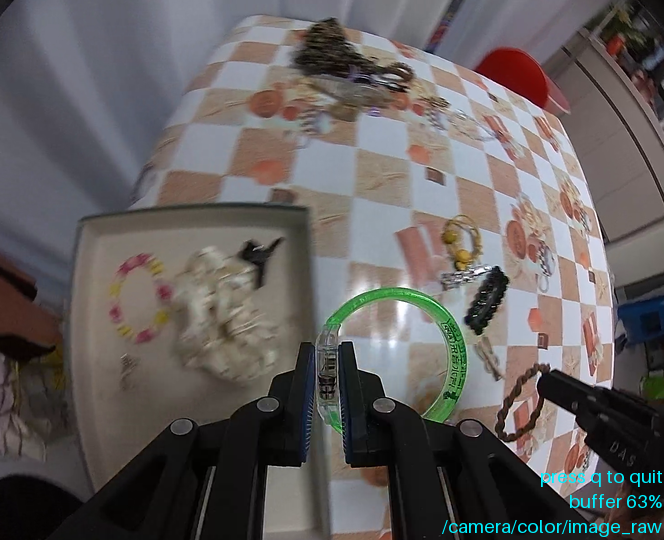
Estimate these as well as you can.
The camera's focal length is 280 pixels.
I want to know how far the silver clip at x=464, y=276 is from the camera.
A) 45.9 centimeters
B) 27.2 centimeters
B
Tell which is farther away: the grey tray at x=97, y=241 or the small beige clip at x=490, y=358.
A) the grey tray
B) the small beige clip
B
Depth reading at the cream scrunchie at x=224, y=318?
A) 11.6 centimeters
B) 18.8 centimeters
B
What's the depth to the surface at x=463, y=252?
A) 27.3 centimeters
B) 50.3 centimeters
A
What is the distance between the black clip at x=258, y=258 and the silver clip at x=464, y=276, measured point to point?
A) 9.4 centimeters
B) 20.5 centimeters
B
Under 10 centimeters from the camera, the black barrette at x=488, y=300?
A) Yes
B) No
B
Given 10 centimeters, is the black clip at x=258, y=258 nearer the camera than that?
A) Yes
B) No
B
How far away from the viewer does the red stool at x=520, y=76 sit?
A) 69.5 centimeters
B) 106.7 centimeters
A
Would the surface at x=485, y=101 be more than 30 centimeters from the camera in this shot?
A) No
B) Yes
B
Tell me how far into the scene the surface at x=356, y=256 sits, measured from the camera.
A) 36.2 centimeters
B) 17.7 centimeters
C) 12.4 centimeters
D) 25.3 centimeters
D
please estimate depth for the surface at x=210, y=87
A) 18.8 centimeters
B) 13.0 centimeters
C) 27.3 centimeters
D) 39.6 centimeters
C
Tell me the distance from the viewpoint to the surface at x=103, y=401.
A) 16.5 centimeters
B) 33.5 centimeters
A
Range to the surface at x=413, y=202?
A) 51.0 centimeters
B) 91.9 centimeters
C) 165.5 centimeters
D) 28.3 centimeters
D
